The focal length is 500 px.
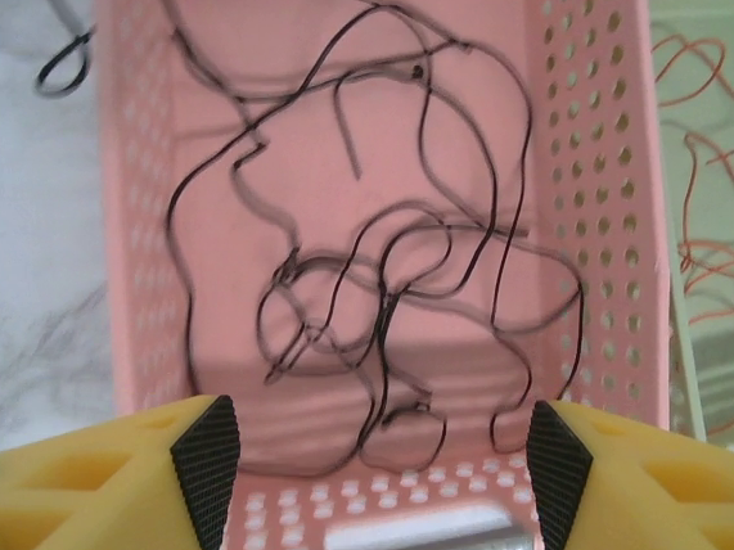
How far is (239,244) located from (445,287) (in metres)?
0.108

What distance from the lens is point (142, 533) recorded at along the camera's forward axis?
6.2 centimetres

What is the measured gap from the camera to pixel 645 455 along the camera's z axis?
0.070 metres

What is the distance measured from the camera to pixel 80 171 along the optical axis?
0.774 feet

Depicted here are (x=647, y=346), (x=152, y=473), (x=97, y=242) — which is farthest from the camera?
(x=97, y=242)

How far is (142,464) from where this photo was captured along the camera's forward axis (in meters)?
0.069

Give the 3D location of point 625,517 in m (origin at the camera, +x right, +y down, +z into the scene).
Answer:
(0.032, 0.030, 0.061)

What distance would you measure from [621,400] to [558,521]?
17.4 cm

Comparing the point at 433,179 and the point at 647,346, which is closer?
the point at 647,346

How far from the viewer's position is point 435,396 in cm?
26.9

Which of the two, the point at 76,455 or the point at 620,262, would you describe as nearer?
the point at 76,455

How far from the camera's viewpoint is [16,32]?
0.231m

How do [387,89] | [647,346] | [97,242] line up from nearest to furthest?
1. [647,346]
2. [97,242]
3. [387,89]

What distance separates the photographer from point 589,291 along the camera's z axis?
0.250m

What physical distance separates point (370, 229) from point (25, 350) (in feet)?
0.562

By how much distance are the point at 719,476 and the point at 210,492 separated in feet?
0.251

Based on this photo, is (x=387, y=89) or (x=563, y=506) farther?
(x=387, y=89)

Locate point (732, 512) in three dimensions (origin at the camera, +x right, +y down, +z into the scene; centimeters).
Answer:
(4.4, 2.8, 5.9)

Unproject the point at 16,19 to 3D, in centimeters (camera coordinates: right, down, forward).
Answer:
(-16.1, -11.7, 23.1)

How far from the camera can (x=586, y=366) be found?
0.254 m

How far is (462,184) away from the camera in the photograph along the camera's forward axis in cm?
27.0

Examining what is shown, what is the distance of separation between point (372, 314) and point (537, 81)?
15.5 centimetres

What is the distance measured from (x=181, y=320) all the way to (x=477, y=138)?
0.178 meters
